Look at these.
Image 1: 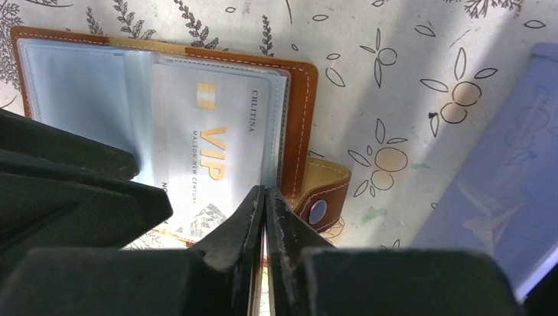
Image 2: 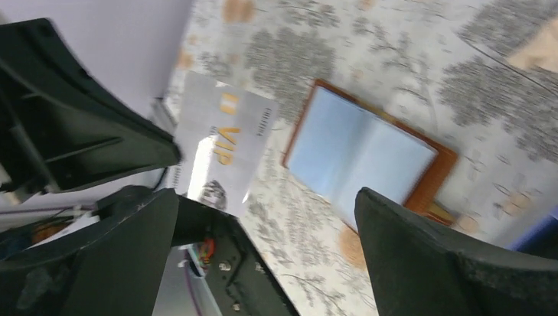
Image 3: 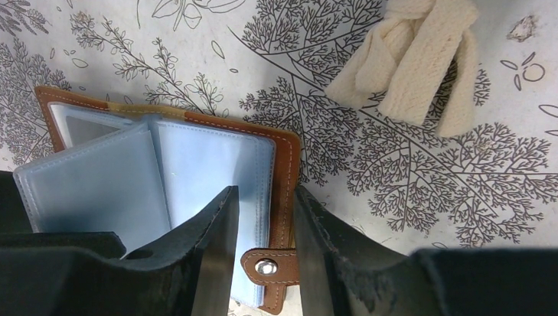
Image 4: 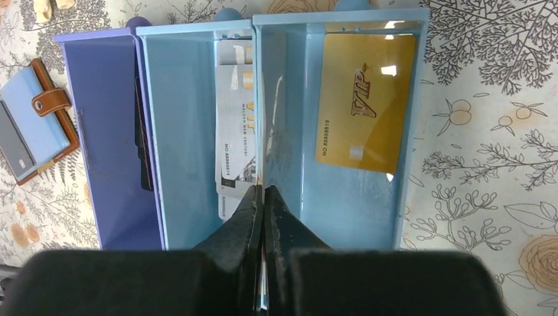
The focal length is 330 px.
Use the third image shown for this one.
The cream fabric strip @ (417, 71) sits ten centimetres from the camera.
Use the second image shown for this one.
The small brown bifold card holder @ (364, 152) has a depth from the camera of twenty-nine centimetres.
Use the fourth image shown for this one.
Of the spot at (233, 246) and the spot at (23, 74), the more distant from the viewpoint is the spot at (23, 74).
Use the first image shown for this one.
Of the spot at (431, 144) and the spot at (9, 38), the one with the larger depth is the spot at (9, 38).
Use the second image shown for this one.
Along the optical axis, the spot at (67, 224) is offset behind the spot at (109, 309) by sixty centimetres.
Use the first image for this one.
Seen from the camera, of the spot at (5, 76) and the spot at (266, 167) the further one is the spot at (5, 76).
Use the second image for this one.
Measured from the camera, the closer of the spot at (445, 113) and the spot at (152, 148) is the spot at (152, 148).
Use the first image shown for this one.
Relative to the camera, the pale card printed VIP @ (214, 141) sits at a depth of fifteen centimetres.
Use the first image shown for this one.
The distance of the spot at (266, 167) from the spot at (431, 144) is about seven centimetres.
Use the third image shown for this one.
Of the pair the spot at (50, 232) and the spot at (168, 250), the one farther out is the spot at (50, 232).
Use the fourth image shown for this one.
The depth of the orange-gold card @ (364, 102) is twenty-one centimetres.
